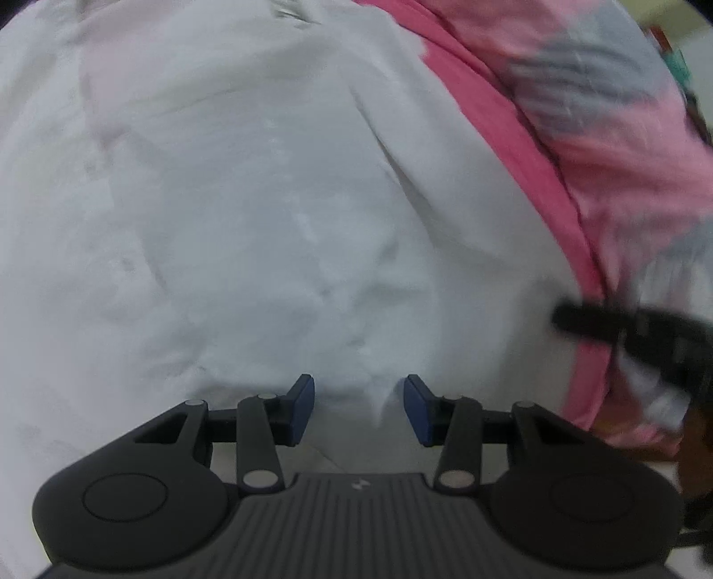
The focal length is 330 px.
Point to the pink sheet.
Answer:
(504, 124)

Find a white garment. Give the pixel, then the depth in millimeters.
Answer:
[249, 214], 159 millimeters

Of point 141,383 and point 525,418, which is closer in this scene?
point 525,418

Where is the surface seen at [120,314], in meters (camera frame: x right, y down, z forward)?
(-0.114, 0.002, 0.129)

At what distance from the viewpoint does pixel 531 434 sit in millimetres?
74

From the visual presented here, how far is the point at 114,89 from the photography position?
0.129 meters

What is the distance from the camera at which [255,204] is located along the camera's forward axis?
6.32 inches

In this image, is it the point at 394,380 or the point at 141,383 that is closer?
the point at 141,383

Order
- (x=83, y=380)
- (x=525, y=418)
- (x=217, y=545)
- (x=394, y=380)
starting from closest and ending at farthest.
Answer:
(x=217, y=545), (x=525, y=418), (x=83, y=380), (x=394, y=380)

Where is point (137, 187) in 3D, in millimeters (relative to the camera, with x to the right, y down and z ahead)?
(-117, -64, 138)

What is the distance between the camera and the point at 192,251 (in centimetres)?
14.5

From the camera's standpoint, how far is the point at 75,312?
118mm

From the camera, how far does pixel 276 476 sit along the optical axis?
2.40 inches

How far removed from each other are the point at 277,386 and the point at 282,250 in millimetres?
67

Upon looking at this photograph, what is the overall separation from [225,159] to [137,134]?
59 mm

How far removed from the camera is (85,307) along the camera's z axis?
12.1cm

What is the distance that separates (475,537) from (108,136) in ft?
0.756

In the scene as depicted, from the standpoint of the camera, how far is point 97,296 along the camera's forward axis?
12.5 cm

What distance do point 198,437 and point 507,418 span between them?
3.52 inches
